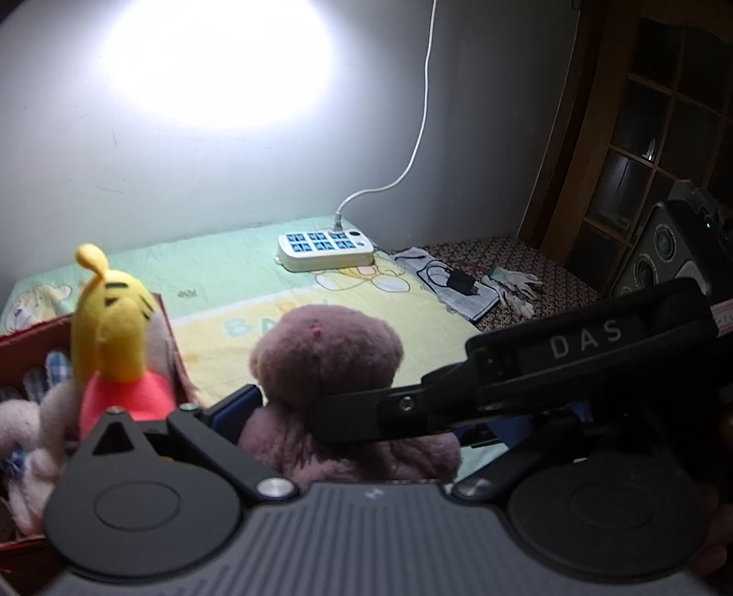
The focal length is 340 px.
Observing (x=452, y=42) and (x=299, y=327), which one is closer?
(x=299, y=327)

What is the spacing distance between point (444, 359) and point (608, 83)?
55.68 inches

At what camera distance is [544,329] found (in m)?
0.074

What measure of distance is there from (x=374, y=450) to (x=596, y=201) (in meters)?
1.526

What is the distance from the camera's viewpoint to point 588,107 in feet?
3.511

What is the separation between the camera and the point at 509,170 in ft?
3.706

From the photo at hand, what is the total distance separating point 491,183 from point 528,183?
0.912ft

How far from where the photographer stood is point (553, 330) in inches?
2.88

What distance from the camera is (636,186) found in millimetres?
1043

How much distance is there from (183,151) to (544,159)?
4.299 feet

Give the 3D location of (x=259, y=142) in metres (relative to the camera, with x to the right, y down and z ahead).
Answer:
(-0.236, -0.323, 0.595)

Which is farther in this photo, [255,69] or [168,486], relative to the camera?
[255,69]

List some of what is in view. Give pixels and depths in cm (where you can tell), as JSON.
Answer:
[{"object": "wooden shelf", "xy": [642, 137], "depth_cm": 104.2}, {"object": "baby blanket", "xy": [238, 274], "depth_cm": 53.7}, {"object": "speaker", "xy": [664, 256]}, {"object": "white power strip", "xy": [325, 247], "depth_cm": 59.5}, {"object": "yellow tiger plush", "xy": [109, 321], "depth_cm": 14.1}, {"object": "black charger", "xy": [458, 279], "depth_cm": 85.3}]

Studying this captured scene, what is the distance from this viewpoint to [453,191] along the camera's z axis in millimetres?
1017

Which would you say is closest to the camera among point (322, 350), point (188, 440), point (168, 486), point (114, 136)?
point (168, 486)

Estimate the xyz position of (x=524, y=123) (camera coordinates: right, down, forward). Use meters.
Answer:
(0.525, -0.654, 1.023)

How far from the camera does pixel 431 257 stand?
3.209 feet

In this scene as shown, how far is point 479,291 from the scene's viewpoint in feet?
2.858
